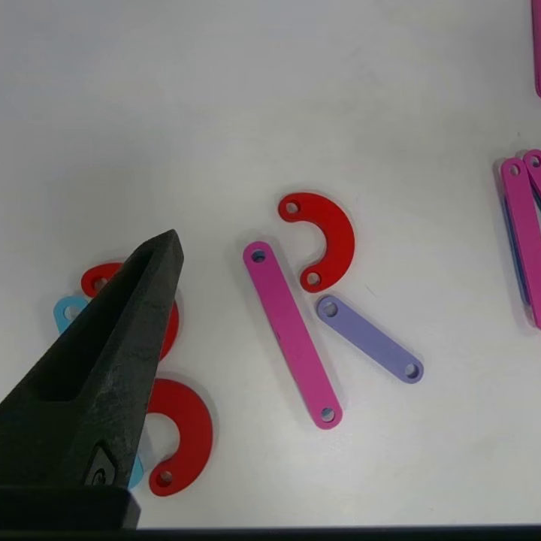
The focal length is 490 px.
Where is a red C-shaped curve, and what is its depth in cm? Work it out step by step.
Position in the image: (175, 400)
Endpoints: (179, 383), (181, 489)
Apparent size = √((181 - 179)² + (489 - 383)²) = 106 px
Actual size ≈ 6.5 cm
Depth = focal length × actual size / apparent size = 490 × 6.5 / 106 = 30.0 cm
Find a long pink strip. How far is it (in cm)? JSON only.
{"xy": [518, 196], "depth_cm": 35.8}
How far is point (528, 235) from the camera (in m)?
0.355
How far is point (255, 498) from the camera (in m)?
0.310
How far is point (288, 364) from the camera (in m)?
0.322
